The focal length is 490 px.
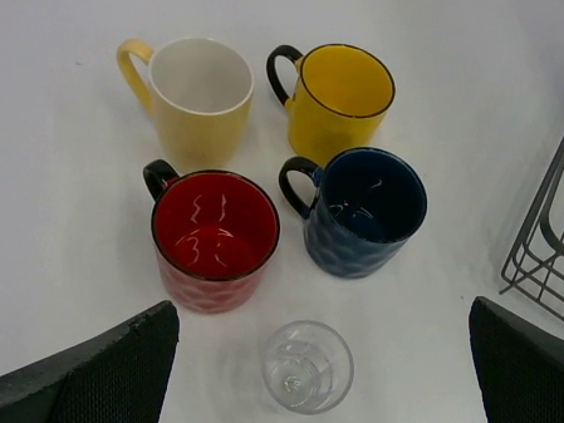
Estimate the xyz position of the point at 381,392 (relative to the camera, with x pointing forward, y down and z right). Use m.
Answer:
(0.391, 0.149, 0.082)

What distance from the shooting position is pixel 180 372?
37.6 centimetres

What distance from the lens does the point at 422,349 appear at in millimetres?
415

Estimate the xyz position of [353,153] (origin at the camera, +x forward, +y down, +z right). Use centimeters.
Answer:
(40.5, -4.7, 5.9)

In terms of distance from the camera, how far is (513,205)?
51.2cm

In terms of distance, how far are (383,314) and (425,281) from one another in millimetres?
56

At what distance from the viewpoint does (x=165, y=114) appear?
1.276ft

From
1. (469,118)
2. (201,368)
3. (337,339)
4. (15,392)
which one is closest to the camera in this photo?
(15,392)

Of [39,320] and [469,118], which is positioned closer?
[39,320]

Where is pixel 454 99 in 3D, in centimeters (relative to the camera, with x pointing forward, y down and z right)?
(57.7, -13.2, 20.4)

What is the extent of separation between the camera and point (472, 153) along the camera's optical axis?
539mm

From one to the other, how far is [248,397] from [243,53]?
0.364 m

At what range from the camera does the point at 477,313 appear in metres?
0.134

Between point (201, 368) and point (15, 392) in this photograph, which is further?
point (201, 368)

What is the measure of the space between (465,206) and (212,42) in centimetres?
29.2

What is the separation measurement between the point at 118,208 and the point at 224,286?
0.491 ft

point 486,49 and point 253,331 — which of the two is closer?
point 253,331

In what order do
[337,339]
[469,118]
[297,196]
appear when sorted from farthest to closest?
[469,118] > [297,196] > [337,339]

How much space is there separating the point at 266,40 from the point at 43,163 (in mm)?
272

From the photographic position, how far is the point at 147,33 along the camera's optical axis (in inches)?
21.48

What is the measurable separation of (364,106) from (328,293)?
18.7 centimetres

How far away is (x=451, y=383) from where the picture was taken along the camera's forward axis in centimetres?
40.4

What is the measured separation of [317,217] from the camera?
0.396 meters
